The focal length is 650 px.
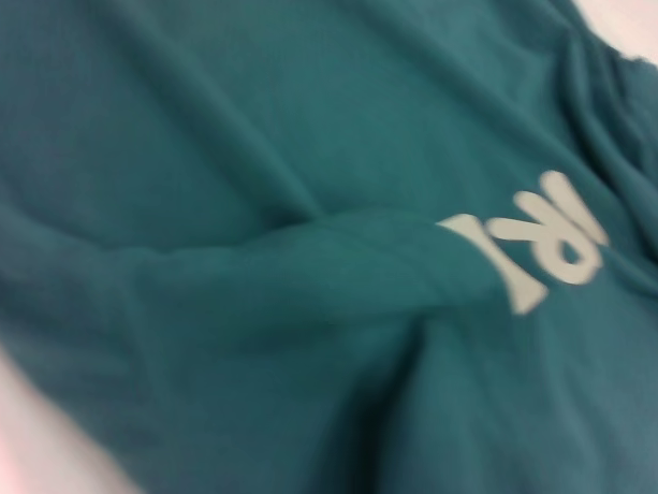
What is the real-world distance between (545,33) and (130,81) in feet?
0.826

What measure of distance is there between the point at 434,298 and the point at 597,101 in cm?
20.5

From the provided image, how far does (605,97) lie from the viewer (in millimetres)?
386

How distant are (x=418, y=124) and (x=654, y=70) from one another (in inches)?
8.41

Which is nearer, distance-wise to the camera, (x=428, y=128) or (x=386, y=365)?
(x=386, y=365)

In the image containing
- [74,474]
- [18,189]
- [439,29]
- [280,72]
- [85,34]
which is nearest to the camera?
[74,474]

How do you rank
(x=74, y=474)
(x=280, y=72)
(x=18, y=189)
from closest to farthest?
(x=74, y=474)
(x=18, y=189)
(x=280, y=72)

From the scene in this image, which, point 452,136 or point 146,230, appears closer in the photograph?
point 146,230

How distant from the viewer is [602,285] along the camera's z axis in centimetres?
31.5

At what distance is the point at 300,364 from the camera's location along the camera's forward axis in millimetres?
223

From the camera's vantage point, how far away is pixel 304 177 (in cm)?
27.4

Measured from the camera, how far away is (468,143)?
1.083 feet

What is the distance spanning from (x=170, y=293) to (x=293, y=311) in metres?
0.042

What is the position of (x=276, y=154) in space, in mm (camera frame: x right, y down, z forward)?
(-22, -39, 271)

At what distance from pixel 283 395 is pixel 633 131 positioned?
27.5 cm

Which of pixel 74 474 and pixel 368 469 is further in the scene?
pixel 368 469

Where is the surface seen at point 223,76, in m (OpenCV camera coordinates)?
(-0.045, -0.073, 0.281)

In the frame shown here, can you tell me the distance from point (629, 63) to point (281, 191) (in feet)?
0.883

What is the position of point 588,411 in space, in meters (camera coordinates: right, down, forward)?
(0.108, 0.069, 0.274)

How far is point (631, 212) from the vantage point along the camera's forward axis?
347 millimetres

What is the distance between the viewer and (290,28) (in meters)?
0.315

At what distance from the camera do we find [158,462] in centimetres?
19.2

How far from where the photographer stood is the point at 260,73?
0.292 m
